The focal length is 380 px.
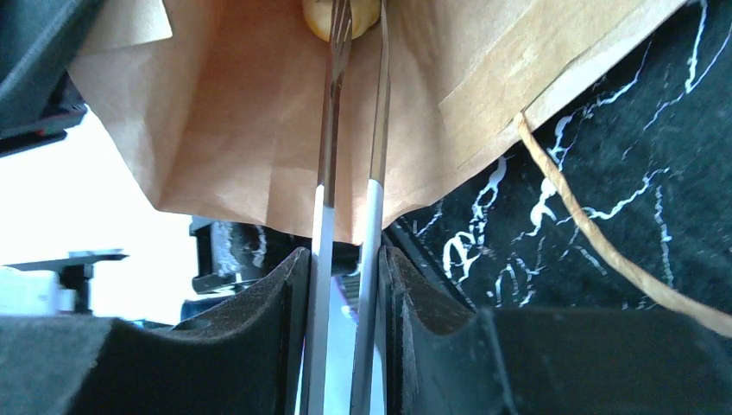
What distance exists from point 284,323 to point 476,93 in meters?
0.141

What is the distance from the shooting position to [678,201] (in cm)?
12.7

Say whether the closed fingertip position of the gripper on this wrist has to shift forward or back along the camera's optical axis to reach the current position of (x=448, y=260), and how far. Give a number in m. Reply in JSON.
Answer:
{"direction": "forward", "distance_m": 0.098}

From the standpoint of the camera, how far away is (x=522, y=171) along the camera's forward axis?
18.8cm

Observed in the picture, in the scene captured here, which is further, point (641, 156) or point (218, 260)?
point (218, 260)

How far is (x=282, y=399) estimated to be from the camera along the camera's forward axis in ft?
0.268

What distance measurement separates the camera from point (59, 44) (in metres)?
0.131

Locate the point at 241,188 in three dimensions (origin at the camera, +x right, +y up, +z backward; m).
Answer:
(-0.064, 0.011, -0.190)

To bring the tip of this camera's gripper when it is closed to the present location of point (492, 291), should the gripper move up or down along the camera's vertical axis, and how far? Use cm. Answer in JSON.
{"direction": "down", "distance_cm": 2.8}

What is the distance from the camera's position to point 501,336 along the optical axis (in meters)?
0.033

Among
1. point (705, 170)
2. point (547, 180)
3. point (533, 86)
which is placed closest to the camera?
point (705, 170)

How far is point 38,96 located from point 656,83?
0.221 metres

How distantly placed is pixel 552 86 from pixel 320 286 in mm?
114

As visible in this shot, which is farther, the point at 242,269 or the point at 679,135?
the point at 242,269

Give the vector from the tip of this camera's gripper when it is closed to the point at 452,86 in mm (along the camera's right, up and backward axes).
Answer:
(51, 79, -35)

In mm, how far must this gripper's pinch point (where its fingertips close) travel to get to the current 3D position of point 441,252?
120

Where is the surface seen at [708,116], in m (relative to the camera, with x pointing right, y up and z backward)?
(0.110, 0.030, -0.119)

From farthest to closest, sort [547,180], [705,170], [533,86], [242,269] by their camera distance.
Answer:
1. [242,269]
2. [547,180]
3. [533,86]
4. [705,170]

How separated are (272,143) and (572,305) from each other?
0.163m

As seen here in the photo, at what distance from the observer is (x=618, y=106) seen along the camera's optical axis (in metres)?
0.144

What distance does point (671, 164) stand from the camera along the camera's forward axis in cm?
12.8

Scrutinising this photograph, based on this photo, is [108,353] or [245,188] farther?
[245,188]

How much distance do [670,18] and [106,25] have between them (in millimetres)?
206

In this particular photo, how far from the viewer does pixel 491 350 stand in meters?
0.033

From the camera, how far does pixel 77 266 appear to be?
0.412 meters

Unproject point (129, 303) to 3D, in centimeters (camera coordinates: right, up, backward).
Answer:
(-23.8, -9.3, -37.2)

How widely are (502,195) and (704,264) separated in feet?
0.300
